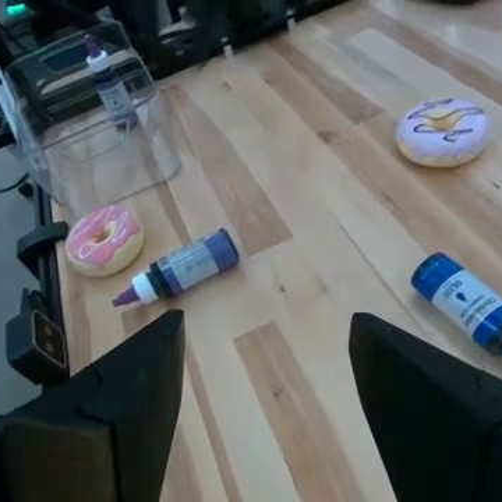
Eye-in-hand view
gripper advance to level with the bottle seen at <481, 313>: 6.7 inches
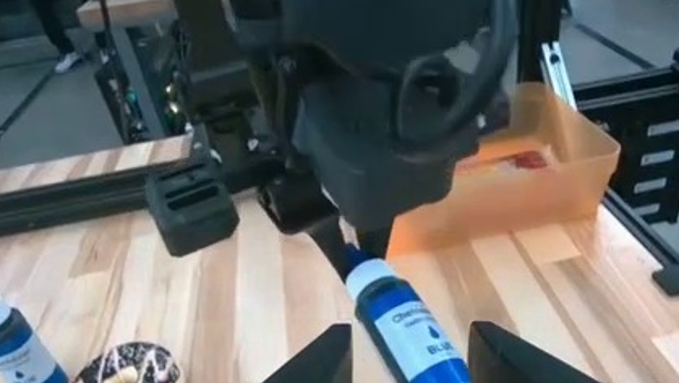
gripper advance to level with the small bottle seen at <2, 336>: 8.8 inches
